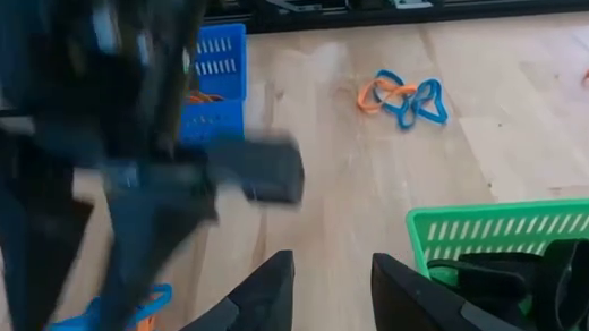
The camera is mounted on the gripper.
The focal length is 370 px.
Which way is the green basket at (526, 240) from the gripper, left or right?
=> Right.
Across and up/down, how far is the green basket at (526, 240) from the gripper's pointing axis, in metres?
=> Right by 0.137 meters, then down by 0.052 meters.
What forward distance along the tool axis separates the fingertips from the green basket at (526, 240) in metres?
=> Roughly 0.120 meters.
